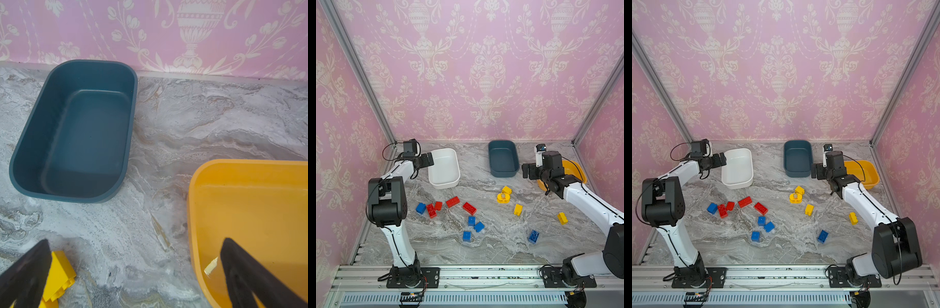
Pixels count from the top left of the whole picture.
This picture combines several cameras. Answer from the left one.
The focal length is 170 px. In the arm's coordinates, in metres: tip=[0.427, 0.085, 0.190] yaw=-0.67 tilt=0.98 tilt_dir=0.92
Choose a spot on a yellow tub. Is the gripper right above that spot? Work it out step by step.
Yellow tub: at (286, 208)
Going straight down, the gripper lands at: (136, 252)
Gap right in the image ≈ 0.229 m
Gap up in the image ≈ 0.052 m
Image right, in the arm's axes = (cos(yaw), sin(yaw)) = (cos(-0.67), sin(-0.67)) = (0.784, -0.621)
Image up, in the arm's axes = (-sin(yaw), cos(yaw)) = (0.621, 0.784)
Move = gap right × image right + gap up × image up = 0.229 × (0.784, -0.621) + 0.052 × (0.621, 0.784) = (0.212, -0.101) m
New position = tip + move = (0.427, 0.085) + (0.212, -0.101) = (0.639, -0.016) m
Length of the move = √(0.212² + (-0.101)²) = 0.235 m
Lined up (within 0.02 m)? 0.235 ≥ 0.02, so no
